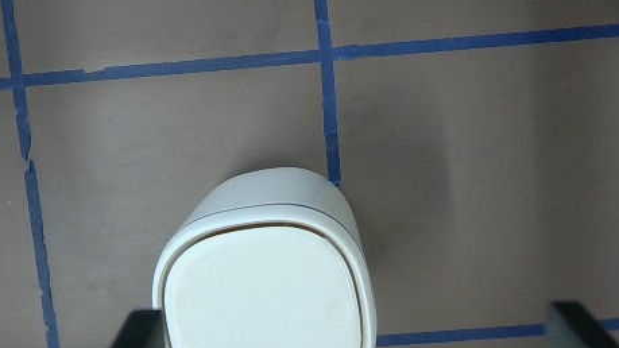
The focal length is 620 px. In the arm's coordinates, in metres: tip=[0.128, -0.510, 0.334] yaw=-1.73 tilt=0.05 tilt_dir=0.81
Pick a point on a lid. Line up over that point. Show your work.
Lid: at (262, 305)
Going straight down, the gripper lands at: (338, 139)
Error right in the picture ~ -0.046 m
Error up in the picture ~ -0.077 m
Picture right, in the arm's axes = (cos(yaw), sin(yaw)) = (cos(-1.73), sin(-1.73)) = (-0.159, -0.987)
Picture up, in the arm's axes = (-sin(yaw), cos(yaw)) = (0.987, -0.159)
Move = error right * picture right + error up * picture up = -0.046 * (-0.159, -0.987) + (-0.077) * (0.987, -0.159) = (-0.069, 0.058) m
New position = tip + move = (0.128, -0.510) + (-0.069, 0.058) = (0.059, -0.452) m
Length of the move = sqrt((-0.069)**2 + 0.058**2) = 0.090 m
Lined up to begin with (within 0.02 m)? 0.090 >= 0.02, so no
